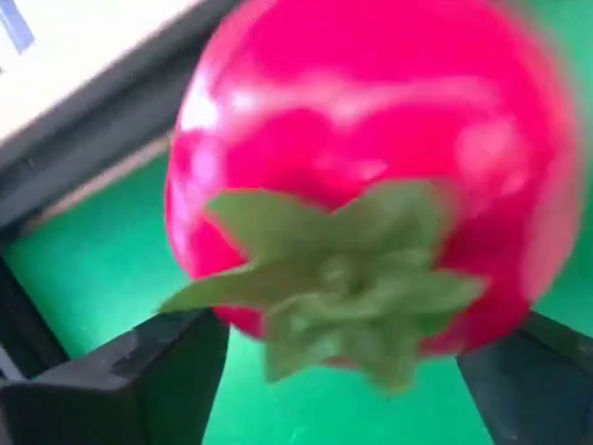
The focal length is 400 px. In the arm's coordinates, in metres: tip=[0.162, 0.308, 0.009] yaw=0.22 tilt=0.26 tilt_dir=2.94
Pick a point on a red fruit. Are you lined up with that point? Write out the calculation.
Red fruit: pixel (388, 103)
Going straight down, the gripper lands at: (339, 296)
Offset right in the picture ≈ 0.012 m
Offset up in the picture ≈ 0.049 m
Picture right, in the arm's axes = (cos(yaw), sin(yaw)) = (cos(0.22), sin(0.22)) = (0.976, 0.218)
Picture up, in the arm's axes = (-sin(yaw), cos(yaw)) = (-0.218, 0.976)
Move = offset right × picture right + offset up × picture up = 0.012 × (0.976, 0.218) + 0.049 × (-0.218, 0.976) = (0.001, 0.050) m
Target = tip + move = (0.162, 0.308) + (0.001, 0.050) = (0.163, 0.358) m
Distance to move = √(0.001² + 0.050²) = 0.050 m
Lined up (within 0.02 m)? 0.050 ≥ 0.02, so no
